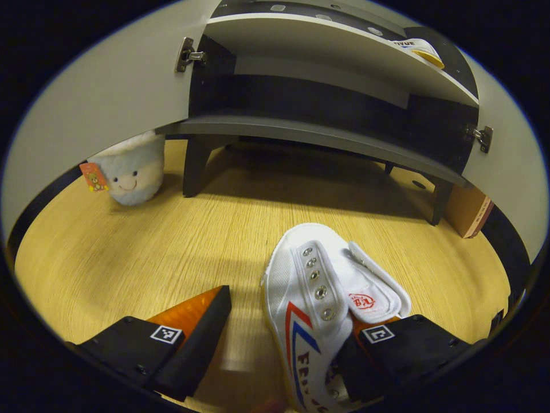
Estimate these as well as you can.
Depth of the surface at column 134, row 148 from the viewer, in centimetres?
16.2
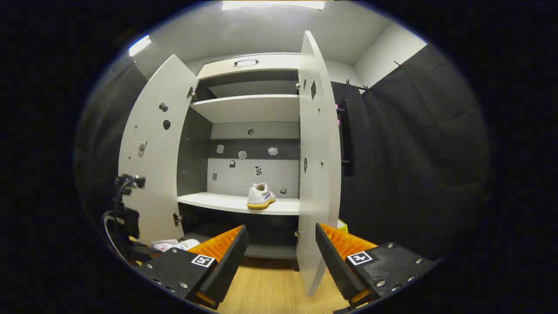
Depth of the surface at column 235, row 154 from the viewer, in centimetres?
73.5
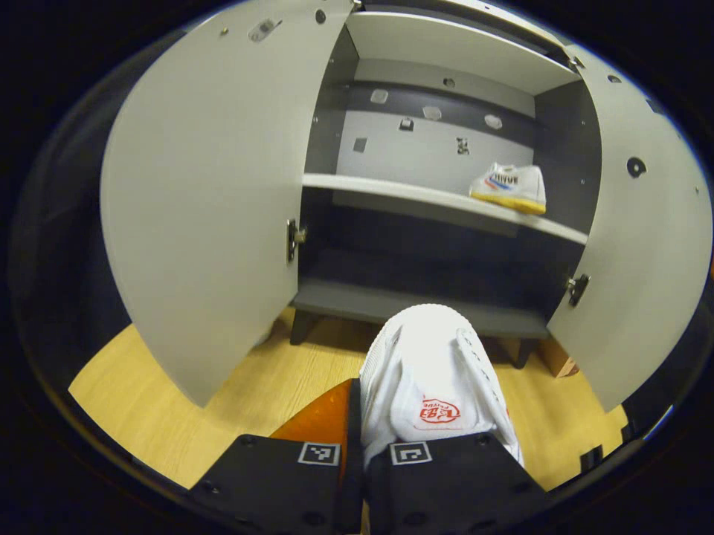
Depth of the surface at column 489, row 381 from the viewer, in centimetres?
10.4
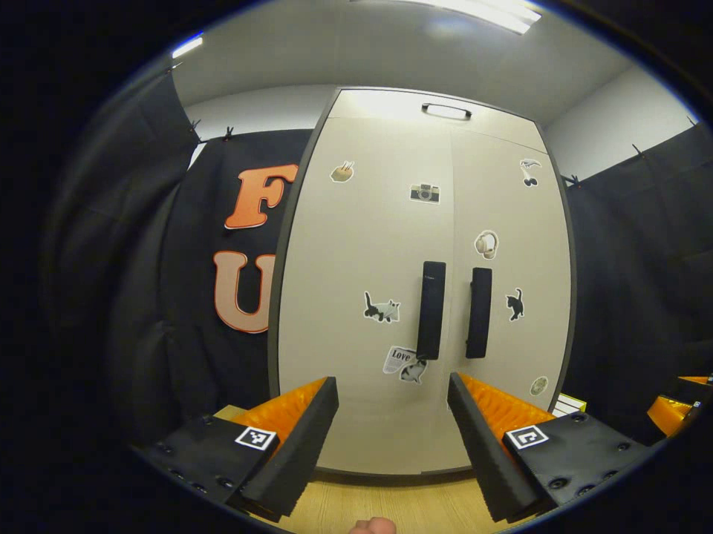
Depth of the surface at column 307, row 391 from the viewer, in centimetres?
12.2
